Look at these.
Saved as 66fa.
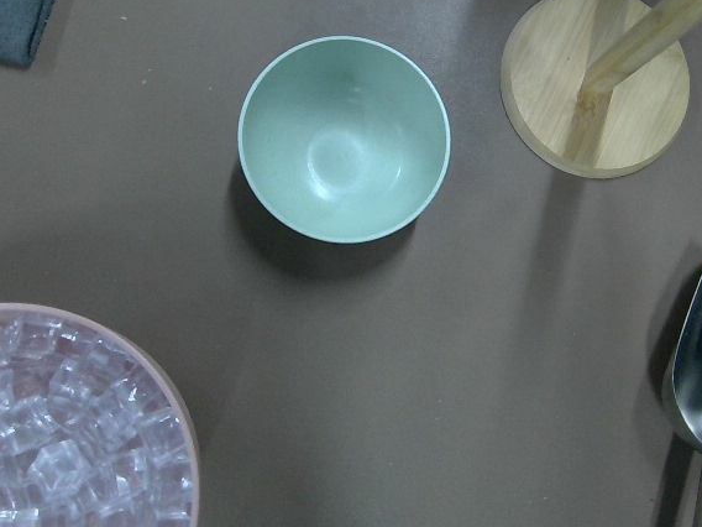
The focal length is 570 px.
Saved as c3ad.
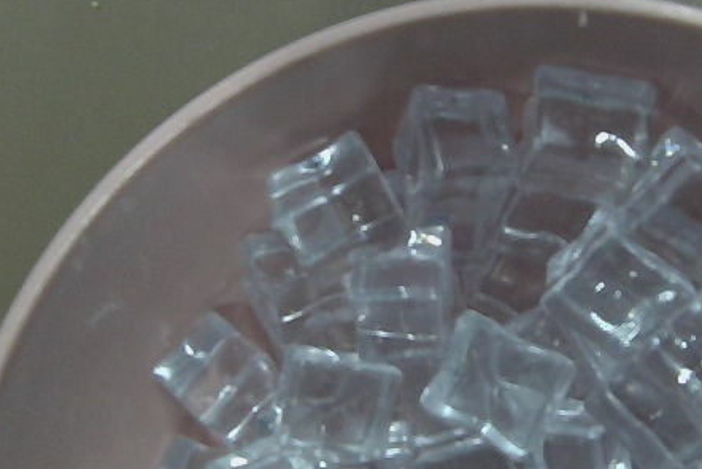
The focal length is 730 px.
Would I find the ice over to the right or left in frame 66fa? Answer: left
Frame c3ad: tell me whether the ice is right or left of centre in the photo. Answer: left
